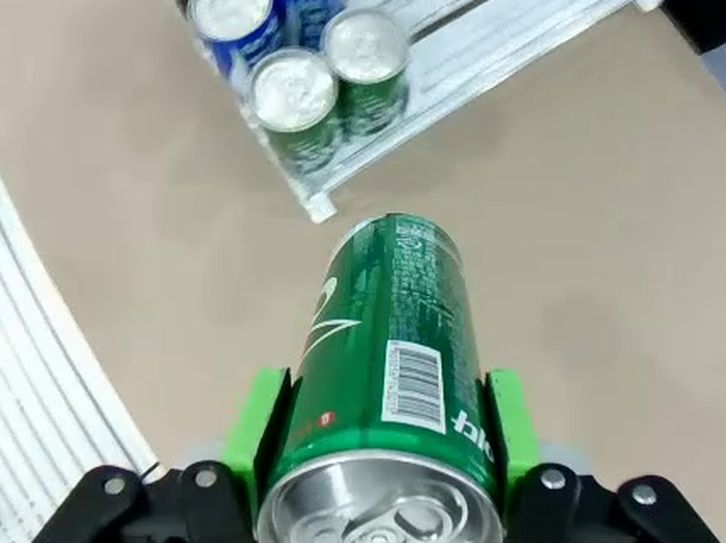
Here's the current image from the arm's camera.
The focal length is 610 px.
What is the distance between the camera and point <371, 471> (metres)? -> Around 0.104 m.
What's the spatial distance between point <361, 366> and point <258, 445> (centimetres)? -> Around 2.7 cm.
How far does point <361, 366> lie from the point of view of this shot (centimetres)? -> Around 12.7 cm.
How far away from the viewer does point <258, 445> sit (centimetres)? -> Around 11.7 cm.
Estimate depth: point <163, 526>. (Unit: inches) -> Around 3.9 in.
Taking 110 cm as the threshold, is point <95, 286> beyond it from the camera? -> No.
